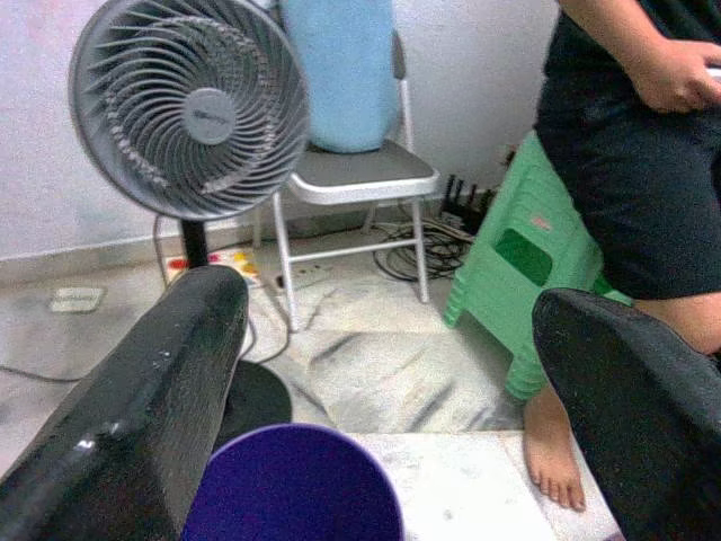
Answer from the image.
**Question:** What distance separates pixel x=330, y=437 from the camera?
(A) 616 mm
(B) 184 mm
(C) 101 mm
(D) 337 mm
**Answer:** A

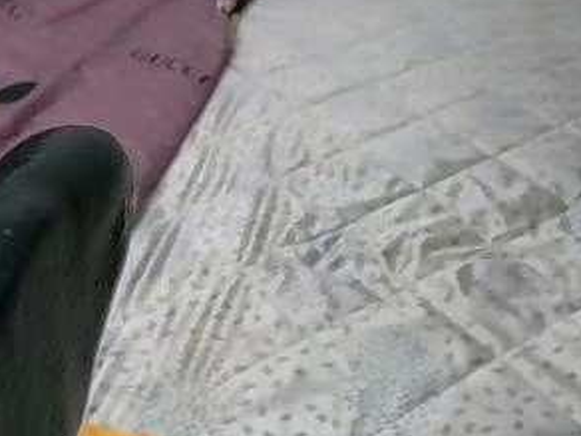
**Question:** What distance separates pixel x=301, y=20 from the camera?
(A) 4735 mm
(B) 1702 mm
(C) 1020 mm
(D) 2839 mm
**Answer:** C

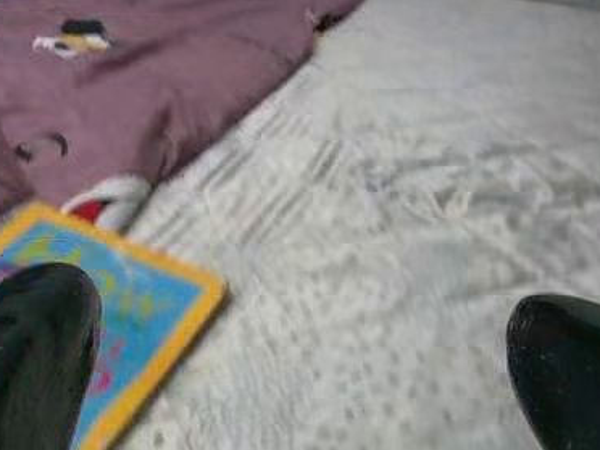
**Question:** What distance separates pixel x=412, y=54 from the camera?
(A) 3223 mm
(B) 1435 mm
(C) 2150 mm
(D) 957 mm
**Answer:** D

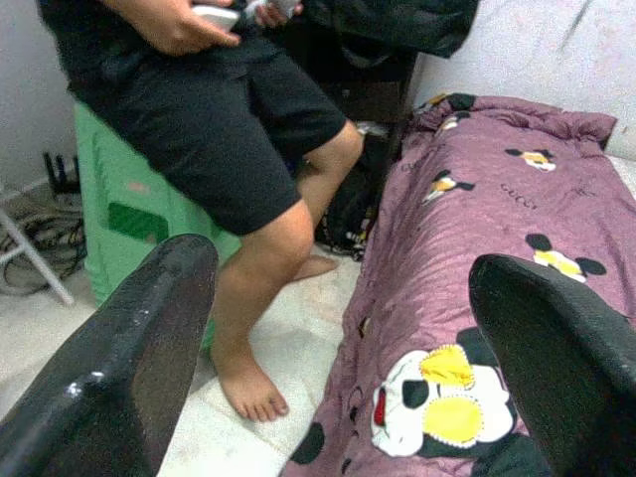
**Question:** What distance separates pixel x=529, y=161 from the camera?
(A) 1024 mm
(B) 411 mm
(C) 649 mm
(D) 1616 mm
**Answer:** A

